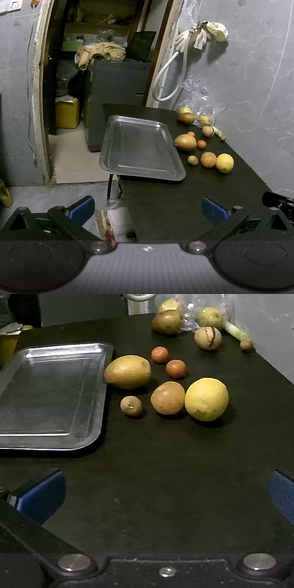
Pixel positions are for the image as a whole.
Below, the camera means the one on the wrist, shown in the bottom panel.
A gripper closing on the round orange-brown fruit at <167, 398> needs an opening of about 47 millimetres.
